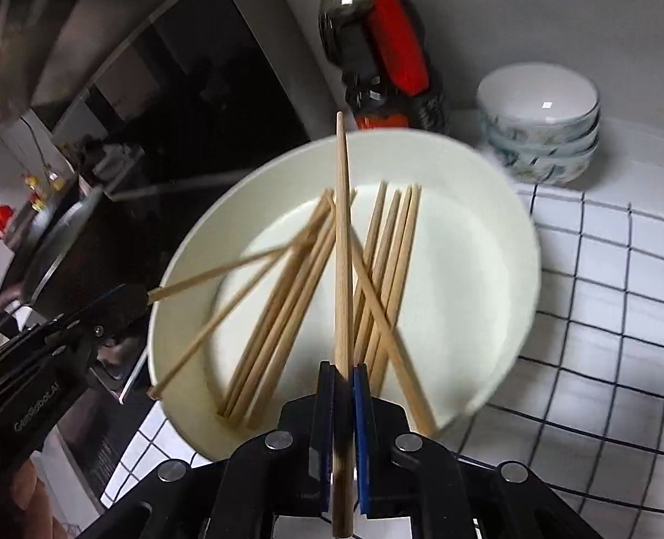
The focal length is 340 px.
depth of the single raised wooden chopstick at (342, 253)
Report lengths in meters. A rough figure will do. 0.15 meters
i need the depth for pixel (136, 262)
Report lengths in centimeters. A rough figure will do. 37 centimeters
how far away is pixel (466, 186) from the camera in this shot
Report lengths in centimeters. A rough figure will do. 25 centimeters
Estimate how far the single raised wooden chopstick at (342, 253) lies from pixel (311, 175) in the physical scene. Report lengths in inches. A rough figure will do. 8 inches
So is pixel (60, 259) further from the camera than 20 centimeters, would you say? yes
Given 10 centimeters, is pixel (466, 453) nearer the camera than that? no
